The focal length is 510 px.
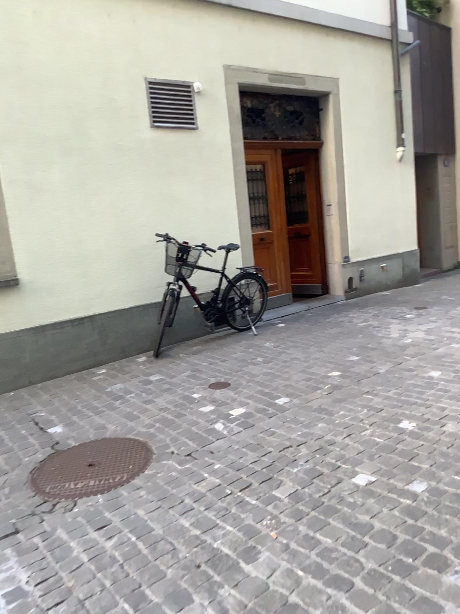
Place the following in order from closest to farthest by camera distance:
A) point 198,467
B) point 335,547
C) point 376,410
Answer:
1. point 335,547
2. point 198,467
3. point 376,410

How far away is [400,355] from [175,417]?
209 centimetres

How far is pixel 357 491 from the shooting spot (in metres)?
2.37

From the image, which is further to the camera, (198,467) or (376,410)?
(376,410)

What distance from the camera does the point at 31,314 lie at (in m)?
4.69

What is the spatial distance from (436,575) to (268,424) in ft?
5.35

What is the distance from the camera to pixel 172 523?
233cm

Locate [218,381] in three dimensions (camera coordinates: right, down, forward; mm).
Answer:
(-91, 677, 4258)

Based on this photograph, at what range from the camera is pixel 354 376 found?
4.05 m

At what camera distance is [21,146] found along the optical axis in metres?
4.60

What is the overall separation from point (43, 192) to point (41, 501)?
2967 millimetres

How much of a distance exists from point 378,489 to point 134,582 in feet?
3.78

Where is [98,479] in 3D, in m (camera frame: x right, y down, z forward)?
(-0.73, 1.00, 2.85)

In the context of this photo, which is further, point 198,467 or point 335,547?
point 198,467

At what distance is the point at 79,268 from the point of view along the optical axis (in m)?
4.98

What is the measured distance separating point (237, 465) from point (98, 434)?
1.14 meters

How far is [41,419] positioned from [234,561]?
7.52 feet

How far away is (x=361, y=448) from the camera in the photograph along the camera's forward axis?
9.19 ft

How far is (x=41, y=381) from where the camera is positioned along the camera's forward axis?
185 inches

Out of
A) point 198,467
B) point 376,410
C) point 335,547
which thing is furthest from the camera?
point 376,410

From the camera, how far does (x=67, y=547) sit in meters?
2.26

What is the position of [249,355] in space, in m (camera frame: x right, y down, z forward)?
(0.20, 0.53, 4.91)
